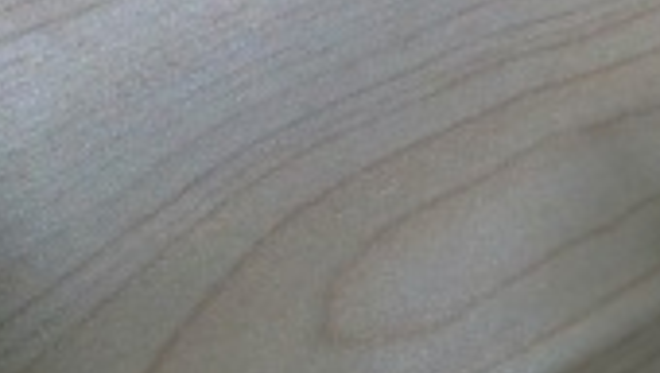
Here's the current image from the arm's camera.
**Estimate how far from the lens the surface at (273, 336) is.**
~9.5 centimetres

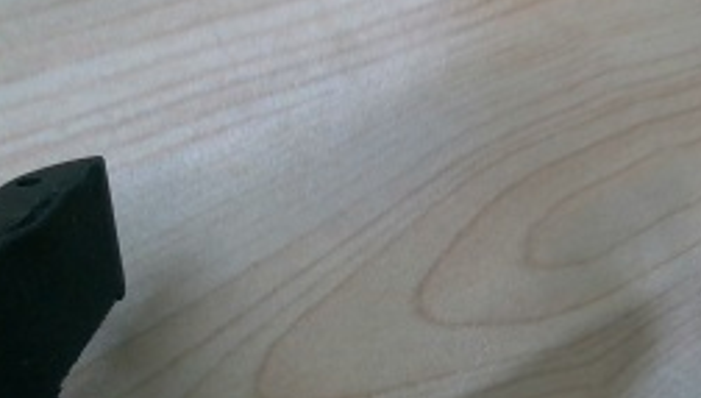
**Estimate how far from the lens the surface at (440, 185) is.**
~11.3 centimetres

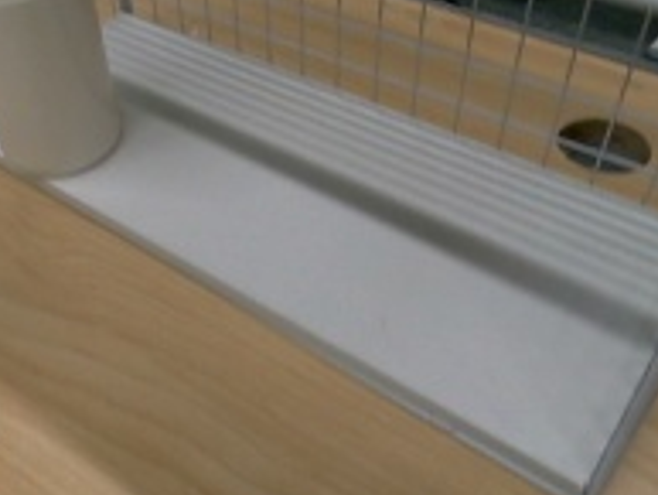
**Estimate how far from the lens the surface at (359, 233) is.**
~34.6 centimetres

